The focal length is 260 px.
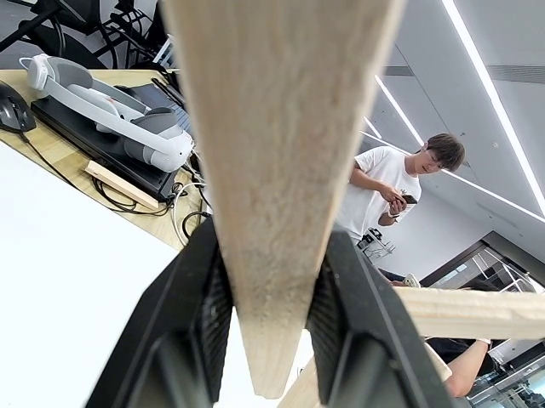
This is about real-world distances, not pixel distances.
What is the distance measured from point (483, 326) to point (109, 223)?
17.44 inches

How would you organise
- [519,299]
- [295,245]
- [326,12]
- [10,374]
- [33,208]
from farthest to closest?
1. [33,208]
2. [10,374]
3. [519,299]
4. [295,245]
5. [326,12]

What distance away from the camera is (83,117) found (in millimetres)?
499

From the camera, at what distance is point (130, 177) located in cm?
49.5

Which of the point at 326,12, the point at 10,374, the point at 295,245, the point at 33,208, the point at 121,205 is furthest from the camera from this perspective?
the point at 121,205

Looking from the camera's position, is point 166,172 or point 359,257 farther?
point 166,172

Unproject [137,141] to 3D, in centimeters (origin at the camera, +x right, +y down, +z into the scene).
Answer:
(-25.3, -13.4, 48.7)

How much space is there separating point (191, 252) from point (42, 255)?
32.7cm

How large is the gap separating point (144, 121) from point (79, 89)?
0.453ft

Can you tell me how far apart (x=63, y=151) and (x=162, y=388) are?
525 mm

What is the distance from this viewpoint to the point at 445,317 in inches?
3.87

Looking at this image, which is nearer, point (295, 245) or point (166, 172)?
point (295, 245)

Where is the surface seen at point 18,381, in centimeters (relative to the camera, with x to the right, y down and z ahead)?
(-20.5, 13.7, 20.2)

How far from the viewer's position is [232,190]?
5.0 cm

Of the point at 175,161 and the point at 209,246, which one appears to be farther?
the point at 175,161

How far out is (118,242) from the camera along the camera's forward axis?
0.38 metres

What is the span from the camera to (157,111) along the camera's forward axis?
0.54m

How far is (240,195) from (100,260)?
36.8 centimetres

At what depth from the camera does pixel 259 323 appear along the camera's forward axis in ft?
0.27

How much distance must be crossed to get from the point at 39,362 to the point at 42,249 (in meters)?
0.13

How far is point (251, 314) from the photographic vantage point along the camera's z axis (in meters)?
0.08

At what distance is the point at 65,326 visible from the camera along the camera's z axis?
0.845 ft

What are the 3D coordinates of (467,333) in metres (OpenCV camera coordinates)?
(0.079, 0.048, 0.103)
